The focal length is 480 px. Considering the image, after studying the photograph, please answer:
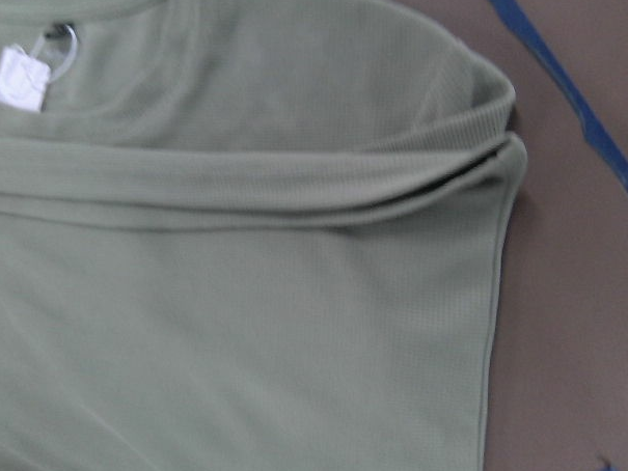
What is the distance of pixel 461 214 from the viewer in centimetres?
24.1

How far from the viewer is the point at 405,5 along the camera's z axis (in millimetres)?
240

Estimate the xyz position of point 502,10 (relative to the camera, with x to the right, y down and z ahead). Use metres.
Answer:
(0.090, -0.107, 0.228)

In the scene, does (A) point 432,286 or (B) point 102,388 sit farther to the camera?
(B) point 102,388

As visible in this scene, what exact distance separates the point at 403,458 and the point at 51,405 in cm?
23.2

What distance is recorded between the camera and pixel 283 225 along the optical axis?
0.261 metres

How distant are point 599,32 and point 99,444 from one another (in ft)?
1.198

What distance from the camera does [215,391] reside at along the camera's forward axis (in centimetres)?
28.3

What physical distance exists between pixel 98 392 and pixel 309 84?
0.233 m

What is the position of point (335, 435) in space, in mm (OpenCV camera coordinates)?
(12, 110, 264)

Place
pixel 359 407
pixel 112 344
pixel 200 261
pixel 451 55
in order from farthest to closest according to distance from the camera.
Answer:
pixel 112 344 → pixel 200 261 → pixel 359 407 → pixel 451 55

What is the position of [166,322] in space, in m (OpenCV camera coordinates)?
(-0.089, 0.052, 0.290)

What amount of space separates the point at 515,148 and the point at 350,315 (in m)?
0.117

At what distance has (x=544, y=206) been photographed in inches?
9.06

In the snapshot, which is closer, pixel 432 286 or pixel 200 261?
pixel 432 286

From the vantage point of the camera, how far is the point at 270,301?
27.0cm

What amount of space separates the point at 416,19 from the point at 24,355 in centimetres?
32.1

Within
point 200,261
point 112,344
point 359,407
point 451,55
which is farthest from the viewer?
point 112,344

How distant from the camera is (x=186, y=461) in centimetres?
29.2

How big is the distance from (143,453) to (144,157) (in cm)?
18.4

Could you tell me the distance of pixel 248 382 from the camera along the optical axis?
277mm

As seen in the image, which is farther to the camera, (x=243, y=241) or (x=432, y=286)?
(x=243, y=241)

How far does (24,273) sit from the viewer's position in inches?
12.45
